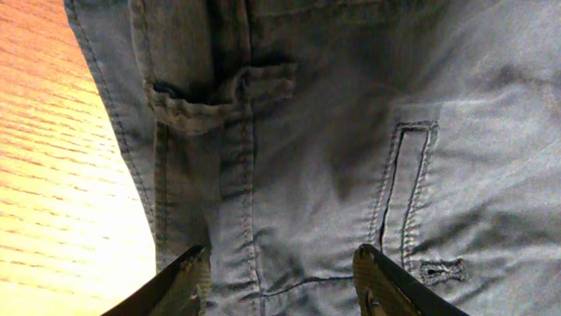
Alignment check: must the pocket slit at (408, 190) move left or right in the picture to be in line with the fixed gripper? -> left
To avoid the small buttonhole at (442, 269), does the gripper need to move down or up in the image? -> up
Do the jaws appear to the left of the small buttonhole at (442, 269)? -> yes
